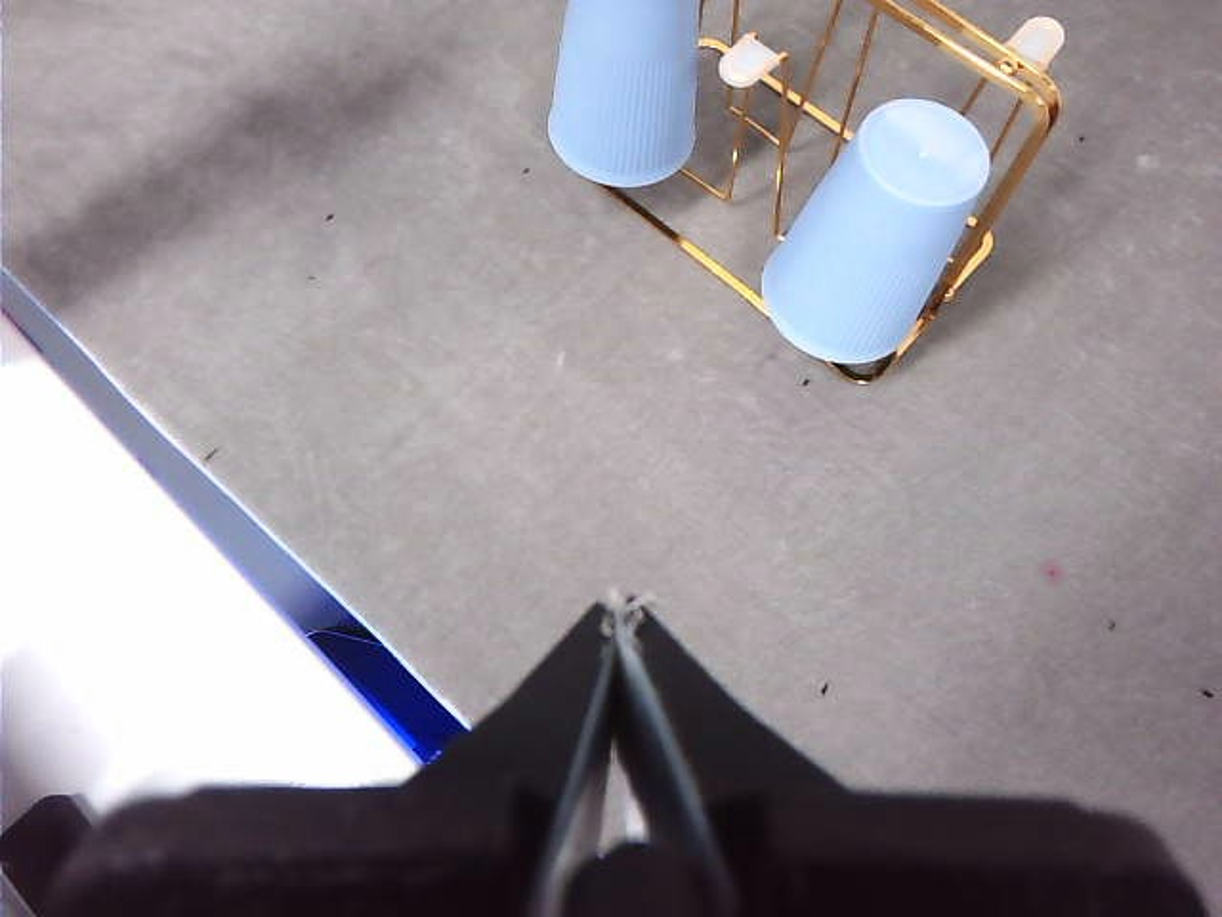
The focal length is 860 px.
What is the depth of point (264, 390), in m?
0.479
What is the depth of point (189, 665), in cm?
43.1
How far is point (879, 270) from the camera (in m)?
0.375
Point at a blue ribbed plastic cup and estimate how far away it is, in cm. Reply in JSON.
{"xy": [850, 277], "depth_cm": 38.5}
